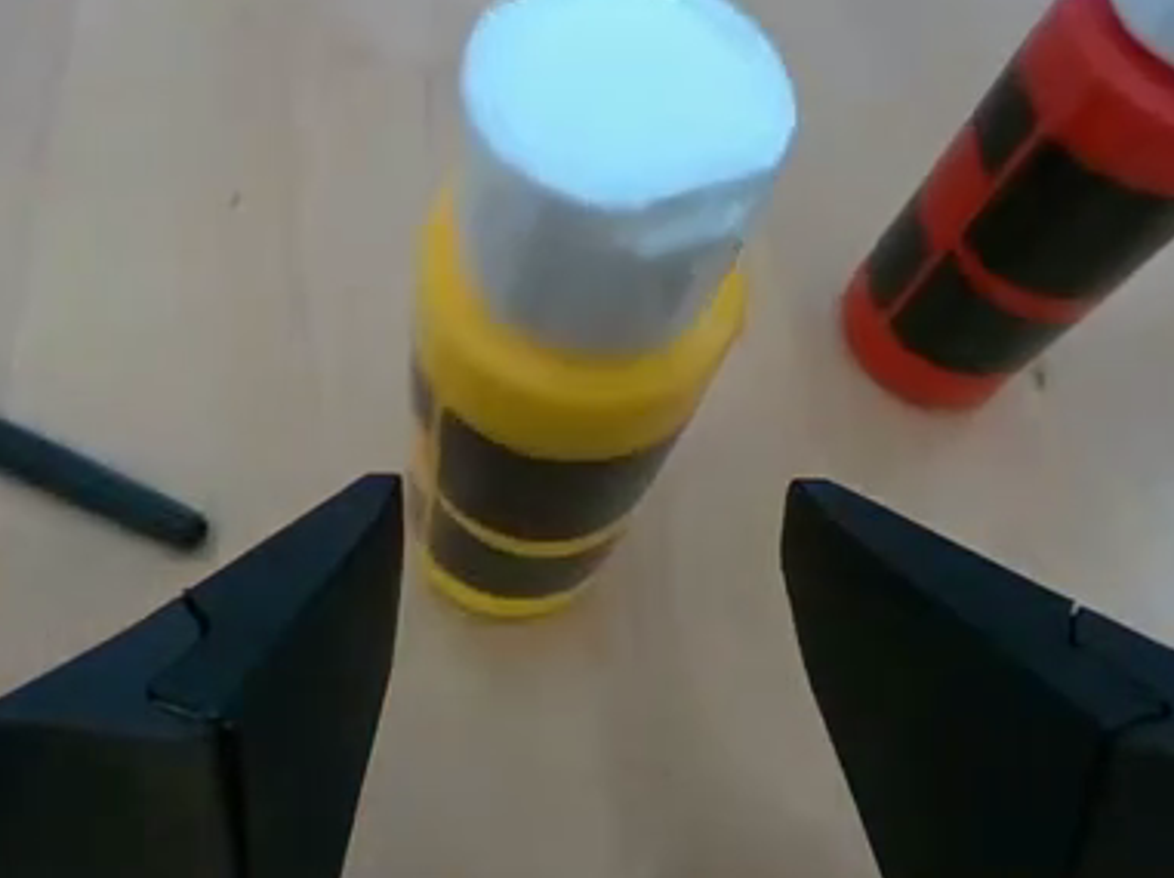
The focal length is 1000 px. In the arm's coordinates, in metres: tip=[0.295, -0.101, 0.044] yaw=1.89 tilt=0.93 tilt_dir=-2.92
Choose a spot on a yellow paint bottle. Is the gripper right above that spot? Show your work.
Yellow paint bottle: pixel (580, 288)
Spot straight below the gripper: (591, 519)
Error right in the image ≈ -0.008 m
Error up in the image ≈ 0.005 m
Image right, in the arm's axes = (cos(yaw), sin(yaw)) = (cos(1.89), sin(1.89)) = (-0.314, 0.949)
Image up, in the arm's axes = (-sin(yaw), cos(yaw)) = (-0.949, -0.314)
Move = error right × image right + error up × image up = -0.008 × (-0.314, 0.949) + 0.005 × (-0.949, -0.314) = (-0.002, -0.009) m
Target = tip + move = (0.295, -0.101) + (-0.002, -0.009) = (0.293, -0.110) m
Distance to move = √((-0.002)² + (-0.009)²) = 0.009 m
Lined up (within 0.02 m)? 0.009 < 0.02, so yes
